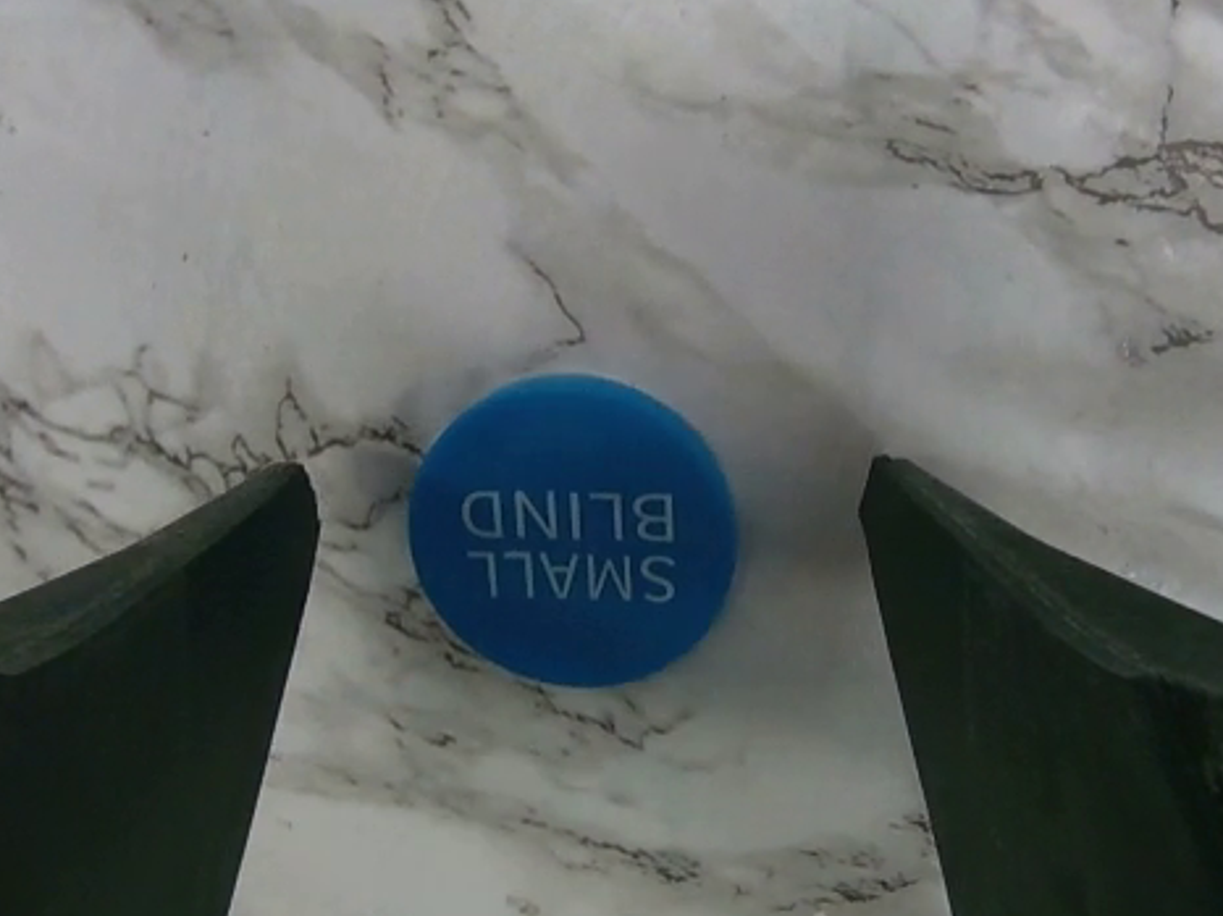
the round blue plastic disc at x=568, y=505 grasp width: 4.9 centimetres
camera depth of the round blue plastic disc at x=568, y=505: 15.2 centimetres
